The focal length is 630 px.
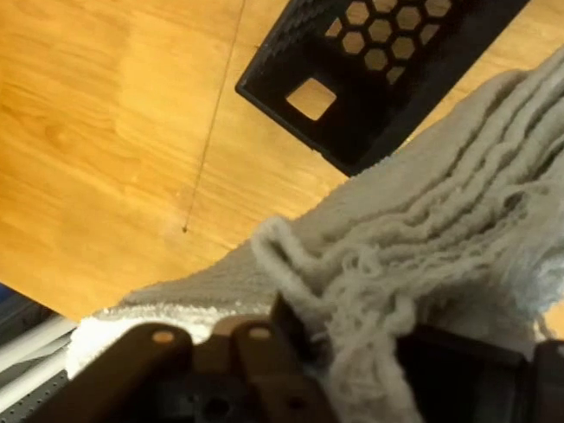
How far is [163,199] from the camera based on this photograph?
0.510 metres

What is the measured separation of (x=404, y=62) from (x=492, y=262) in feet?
0.950

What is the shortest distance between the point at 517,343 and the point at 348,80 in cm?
30.0

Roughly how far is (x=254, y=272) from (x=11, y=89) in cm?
43.0

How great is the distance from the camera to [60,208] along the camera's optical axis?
546 millimetres

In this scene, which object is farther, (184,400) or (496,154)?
(496,154)

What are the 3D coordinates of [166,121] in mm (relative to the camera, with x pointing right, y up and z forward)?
(-89, 69, 481)

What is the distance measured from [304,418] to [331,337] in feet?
0.134

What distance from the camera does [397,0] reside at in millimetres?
399

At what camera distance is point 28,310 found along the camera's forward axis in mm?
1402

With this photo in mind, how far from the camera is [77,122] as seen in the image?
0.505 metres

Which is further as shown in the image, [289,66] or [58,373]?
[58,373]

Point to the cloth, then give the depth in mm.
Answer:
(470, 208), 155 mm

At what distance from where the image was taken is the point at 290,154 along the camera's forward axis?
463 millimetres

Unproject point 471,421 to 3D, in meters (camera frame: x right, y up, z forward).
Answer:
(0.027, -0.031, 0.097)

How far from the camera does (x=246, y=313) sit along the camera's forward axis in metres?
0.148

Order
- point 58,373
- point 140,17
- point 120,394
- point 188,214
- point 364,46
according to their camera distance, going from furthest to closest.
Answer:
1. point 58,373
2. point 188,214
3. point 140,17
4. point 364,46
5. point 120,394

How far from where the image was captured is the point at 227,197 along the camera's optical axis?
0.492 metres
